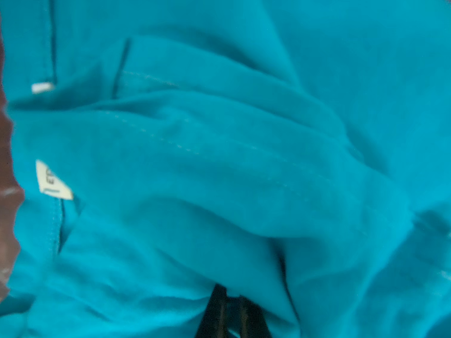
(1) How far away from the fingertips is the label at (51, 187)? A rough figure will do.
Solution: 9 centimetres
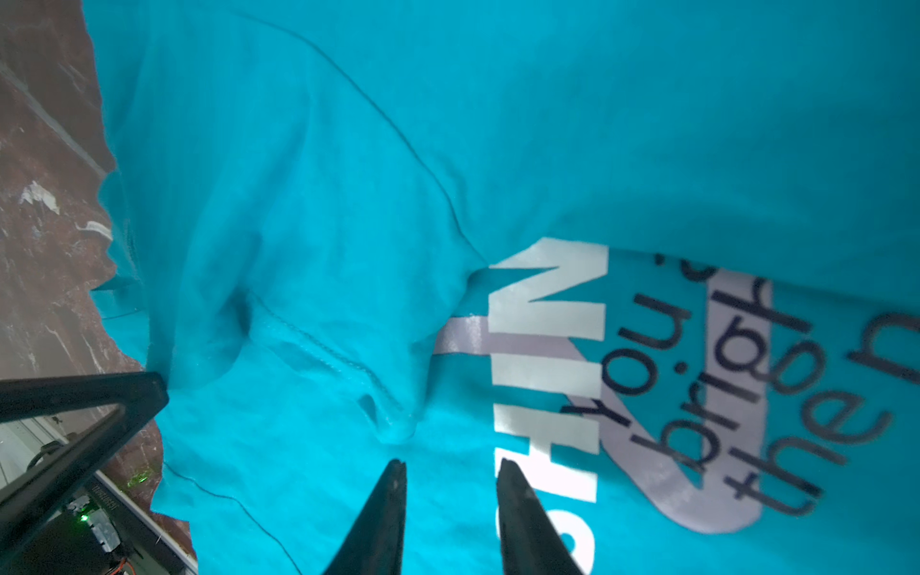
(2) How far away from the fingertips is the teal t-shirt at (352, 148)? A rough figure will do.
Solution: 9 centimetres
